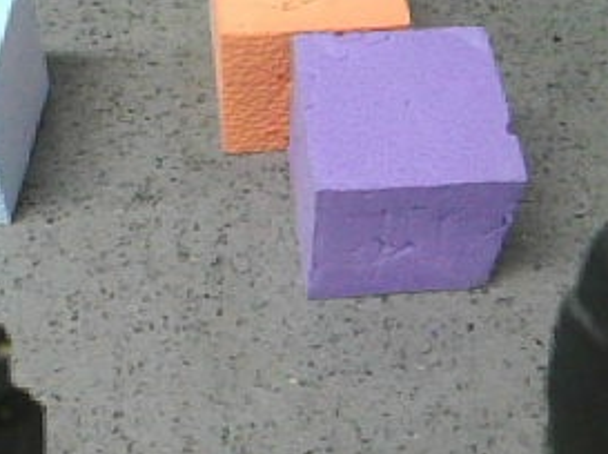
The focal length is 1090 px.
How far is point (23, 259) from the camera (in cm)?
35.0
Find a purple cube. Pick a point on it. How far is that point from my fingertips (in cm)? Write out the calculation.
Where the fingertips would meet: pixel (292, 395), depth ≈ 11.7 cm
Purple cube: pixel (408, 163), depth ≈ 30.2 cm
Ahead = object depth − fingertip depth = 30.2 − 11.7 = 18.5 cm
Right of the fingertips ≈ 3.7 cm
Down from the fingertips ≈ -1.3 cm
Total distance = √(ahead² + right² + down²) = √(18.5² + 3.7² + (-1.3)²) = 18.9 cm
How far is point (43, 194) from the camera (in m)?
0.37
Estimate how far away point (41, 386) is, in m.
0.32
